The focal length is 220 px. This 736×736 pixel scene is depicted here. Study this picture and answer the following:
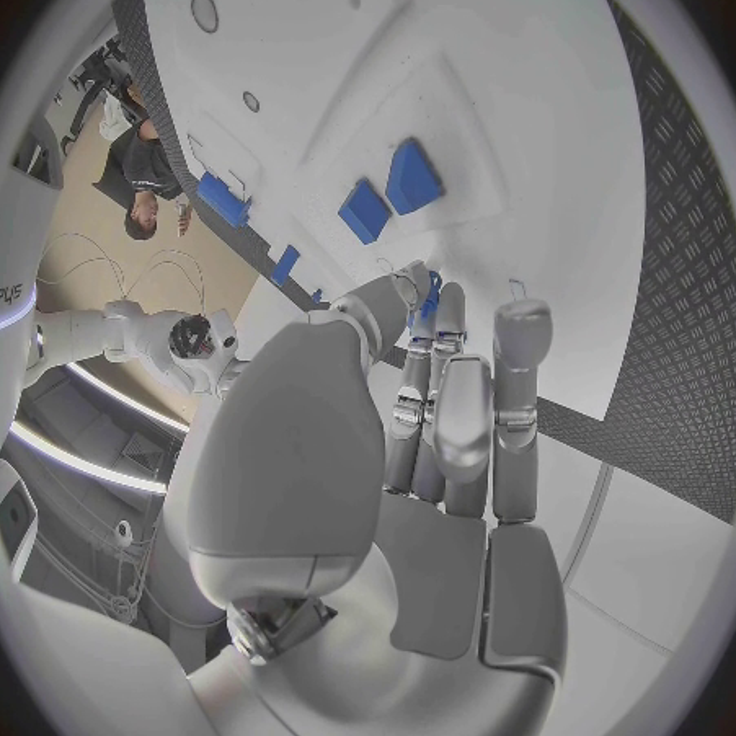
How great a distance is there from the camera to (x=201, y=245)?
126.4cm

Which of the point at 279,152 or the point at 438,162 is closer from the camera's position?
the point at 438,162

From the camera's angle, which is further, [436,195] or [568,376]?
[568,376]

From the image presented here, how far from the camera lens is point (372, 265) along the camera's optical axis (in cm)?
17.5

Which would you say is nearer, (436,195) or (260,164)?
(436,195)

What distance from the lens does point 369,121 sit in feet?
0.219

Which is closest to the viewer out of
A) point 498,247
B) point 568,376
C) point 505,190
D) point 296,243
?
point 505,190

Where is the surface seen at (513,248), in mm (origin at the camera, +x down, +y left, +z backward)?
(-43, -66, -83)

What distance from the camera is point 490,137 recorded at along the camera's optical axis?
5.2 centimetres

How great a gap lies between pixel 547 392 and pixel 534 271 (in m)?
0.116

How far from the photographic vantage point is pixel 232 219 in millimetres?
197

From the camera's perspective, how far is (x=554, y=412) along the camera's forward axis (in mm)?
182

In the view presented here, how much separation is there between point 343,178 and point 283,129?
42mm

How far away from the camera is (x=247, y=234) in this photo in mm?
337

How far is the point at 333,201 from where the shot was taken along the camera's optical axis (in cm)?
12.6

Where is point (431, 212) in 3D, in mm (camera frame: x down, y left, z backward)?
(-56, -29, -89)

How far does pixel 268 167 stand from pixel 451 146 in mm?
147

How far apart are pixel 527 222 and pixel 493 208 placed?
16 mm

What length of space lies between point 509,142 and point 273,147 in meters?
0.129

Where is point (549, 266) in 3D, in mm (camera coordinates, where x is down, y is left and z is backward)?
(-36, -81, -76)

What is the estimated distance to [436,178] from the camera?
7.3cm

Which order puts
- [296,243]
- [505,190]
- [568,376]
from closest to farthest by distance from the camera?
[505,190], [568,376], [296,243]
